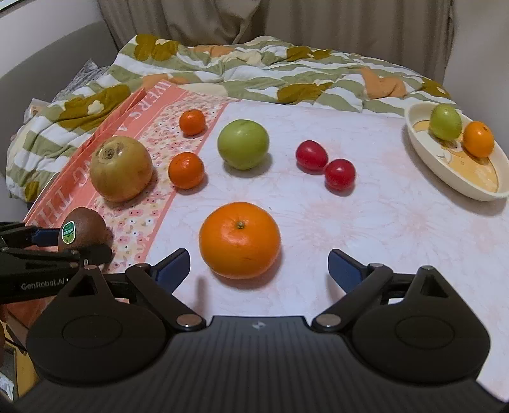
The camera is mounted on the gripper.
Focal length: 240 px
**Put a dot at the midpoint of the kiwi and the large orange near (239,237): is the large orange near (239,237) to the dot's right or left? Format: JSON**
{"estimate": "right"}

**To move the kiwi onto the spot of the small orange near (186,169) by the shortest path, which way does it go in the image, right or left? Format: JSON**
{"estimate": "right"}

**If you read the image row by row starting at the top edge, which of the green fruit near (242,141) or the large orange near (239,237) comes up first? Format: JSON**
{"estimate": "the green fruit"}

